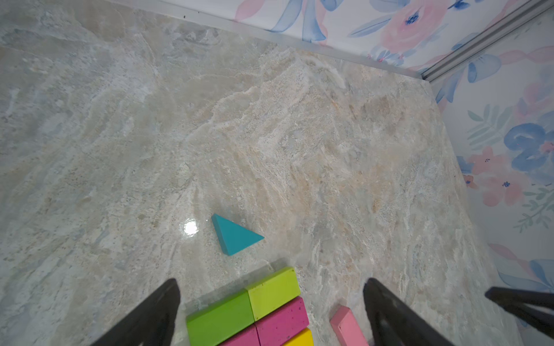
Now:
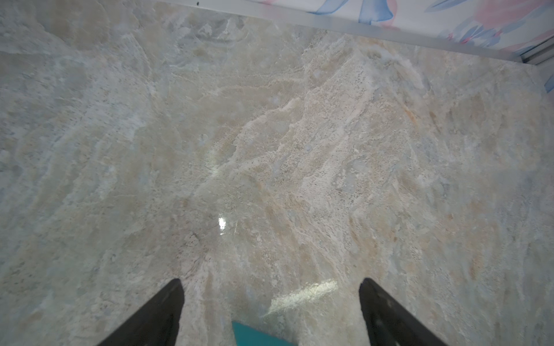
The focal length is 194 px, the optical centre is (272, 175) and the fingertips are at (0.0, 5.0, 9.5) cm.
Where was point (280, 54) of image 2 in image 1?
[243, 56]
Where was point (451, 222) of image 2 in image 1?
[360, 176]
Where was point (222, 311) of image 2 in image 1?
[205, 211]
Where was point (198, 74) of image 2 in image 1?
[187, 64]
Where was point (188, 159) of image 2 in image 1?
[181, 117]
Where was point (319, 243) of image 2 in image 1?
[269, 179]
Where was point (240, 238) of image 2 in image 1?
[216, 169]
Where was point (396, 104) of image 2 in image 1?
[325, 97]
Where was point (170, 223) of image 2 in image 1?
[170, 155]
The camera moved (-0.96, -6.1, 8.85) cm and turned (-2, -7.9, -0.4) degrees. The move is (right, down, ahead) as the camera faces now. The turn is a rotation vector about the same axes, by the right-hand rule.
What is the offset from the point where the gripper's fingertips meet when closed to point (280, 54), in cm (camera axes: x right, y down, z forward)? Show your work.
In image 1: (243, 56)
Lens distortion: small, but non-square pixels can throw off triangulation
Depth ≈ 19.9 cm
Right of the camera ≈ 0.8 cm
Down from the camera ≈ -11.7 cm
Offset = (right, down, depth) - fingertips = (0.8, -11.7, 19.9) - (0.0, 5.0, 9.5) = (0.8, -16.7, 10.4) cm
Is that point where the fingertips would close? no
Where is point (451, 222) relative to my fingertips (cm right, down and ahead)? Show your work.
In image 1: (360, 176)
Lens distortion: small
Corrected for the turn = (360, 176) rotated by (2, 7.9, 0.4) degrees = (395, 170)
Shift in x = 395 - 451 = -56 px
Pixels from centre = 395 - 272 = 123 px
Depth = (focal length · move right - pixels from centre · move ahead) / shift = (194 · (-0.96) - 123 · 8.85) / (-56) = (-186.24 - 1088.55) / (-56) = -1274.79 / (-56) = 22.8 cm
Right of the camera ≈ 21.0 cm
Down from the camera ≈ 5.1 cm
Offset = (right, down, depth) - fingertips = (21.0, 5.1, 22.8) - (0.0, 5.0, 9.5) = (21.0, 0.1, 13.3) cm
Is that point where the fingertips would close? no
